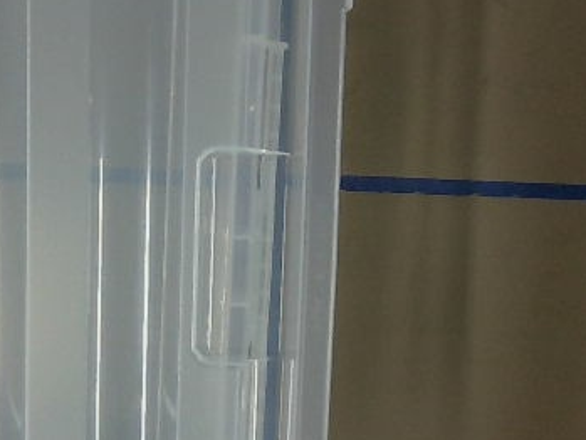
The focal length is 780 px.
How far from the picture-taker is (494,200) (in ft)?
1.633

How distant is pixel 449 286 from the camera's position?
50.1cm

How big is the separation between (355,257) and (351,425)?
0.354 feet

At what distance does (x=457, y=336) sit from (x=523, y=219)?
83 millimetres

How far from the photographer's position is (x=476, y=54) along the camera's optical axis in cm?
48.6

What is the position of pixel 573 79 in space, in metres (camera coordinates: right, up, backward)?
(0.169, 0.085, -0.494)

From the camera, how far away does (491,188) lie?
0.497m

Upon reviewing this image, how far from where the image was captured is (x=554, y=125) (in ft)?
1.627

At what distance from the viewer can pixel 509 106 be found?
1.613ft

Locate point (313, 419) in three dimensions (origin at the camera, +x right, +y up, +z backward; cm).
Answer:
(0.8, -7.8, -31.1)

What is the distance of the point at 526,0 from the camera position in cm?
48.5

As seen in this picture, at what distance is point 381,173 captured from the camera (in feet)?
1.603

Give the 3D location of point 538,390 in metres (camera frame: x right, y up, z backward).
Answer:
(0.153, -0.107, -0.514)

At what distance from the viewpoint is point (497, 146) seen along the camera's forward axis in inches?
19.45
